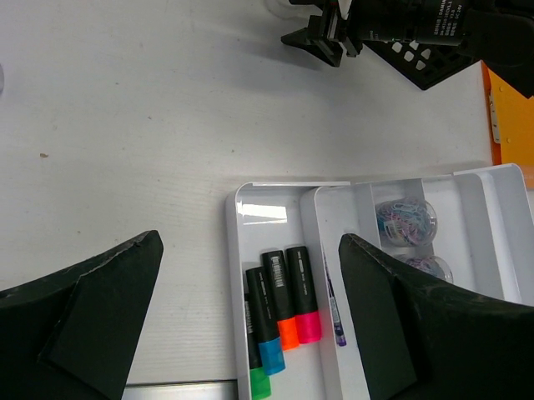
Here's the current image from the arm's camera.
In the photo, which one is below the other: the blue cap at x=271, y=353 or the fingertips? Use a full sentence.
The blue cap at x=271, y=353 appears below the fingertips in the photo.
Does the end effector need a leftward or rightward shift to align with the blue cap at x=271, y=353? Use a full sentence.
Measured against the claw, the blue cap at x=271, y=353 lies right.
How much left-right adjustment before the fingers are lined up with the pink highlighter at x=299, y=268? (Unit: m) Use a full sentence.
Compared with the fingertips, the pink highlighter at x=299, y=268 sits off to the side by 0.047 m right.
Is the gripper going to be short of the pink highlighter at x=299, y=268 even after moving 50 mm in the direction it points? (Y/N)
Y
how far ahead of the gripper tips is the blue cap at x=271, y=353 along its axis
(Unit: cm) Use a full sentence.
Only counting the approach direction, the blue cap at x=271, y=353 is forward of the fingertip plane by 0.7 cm.
